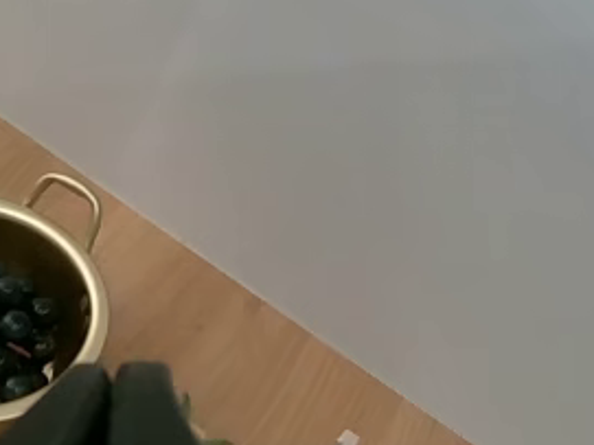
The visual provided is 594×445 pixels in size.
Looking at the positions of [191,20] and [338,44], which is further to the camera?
[191,20]

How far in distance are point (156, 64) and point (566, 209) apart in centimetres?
29.1

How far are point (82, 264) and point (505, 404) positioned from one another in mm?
309

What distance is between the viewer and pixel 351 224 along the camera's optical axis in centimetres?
59.6

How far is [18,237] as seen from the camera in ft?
1.794

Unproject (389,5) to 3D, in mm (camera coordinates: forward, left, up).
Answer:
(503, -54, 129)

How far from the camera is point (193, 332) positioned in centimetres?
62.3

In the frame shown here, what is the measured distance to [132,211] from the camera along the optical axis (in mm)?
683

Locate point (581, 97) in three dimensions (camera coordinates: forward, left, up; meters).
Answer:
(0.483, -0.157, 0.070)

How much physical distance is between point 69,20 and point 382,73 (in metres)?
0.245

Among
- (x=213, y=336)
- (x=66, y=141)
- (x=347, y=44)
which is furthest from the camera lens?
(x=66, y=141)

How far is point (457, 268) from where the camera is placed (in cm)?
57.8

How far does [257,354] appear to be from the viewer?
631 mm

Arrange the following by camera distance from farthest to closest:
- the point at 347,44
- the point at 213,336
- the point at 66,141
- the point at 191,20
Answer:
the point at 66,141 → the point at 213,336 → the point at 191,20 → the point at 347,44

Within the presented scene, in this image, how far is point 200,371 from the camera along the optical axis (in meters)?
0.600

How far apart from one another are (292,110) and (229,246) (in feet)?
0.453

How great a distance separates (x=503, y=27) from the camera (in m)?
0.482

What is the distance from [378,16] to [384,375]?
0.913ft

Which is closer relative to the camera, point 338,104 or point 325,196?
point 338,104

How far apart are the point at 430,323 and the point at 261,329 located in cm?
12.5

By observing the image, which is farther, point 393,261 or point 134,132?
point 134,132

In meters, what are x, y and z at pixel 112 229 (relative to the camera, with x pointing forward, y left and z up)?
(0.662, 0.146, -0.005)

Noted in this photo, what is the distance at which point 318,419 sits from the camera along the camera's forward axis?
0.611 m
